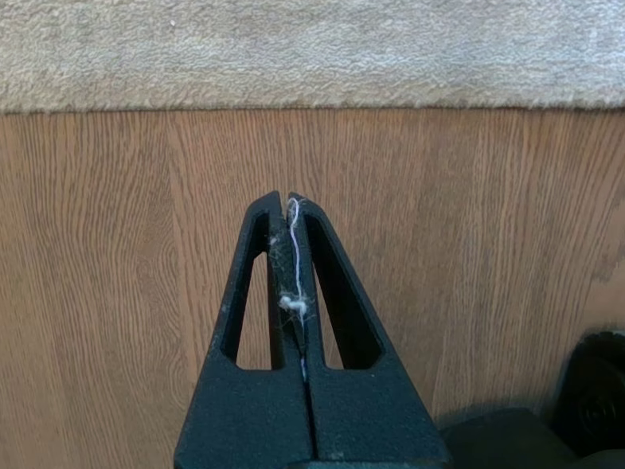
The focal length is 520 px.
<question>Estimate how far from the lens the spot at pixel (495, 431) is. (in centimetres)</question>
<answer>Approximately 52 centimetres.</answer>
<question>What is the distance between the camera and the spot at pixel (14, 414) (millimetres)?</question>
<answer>Maybe 537 millimetres.</answer>
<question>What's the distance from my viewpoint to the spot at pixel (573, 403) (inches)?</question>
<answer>Around 21 inches.</answer>
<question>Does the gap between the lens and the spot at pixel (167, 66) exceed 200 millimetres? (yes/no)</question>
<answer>yes</answer>
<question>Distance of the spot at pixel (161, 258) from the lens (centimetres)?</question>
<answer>47 centimetres or so.</answer>
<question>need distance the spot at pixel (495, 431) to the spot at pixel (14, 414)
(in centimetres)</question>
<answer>~50 centimetres</answer>
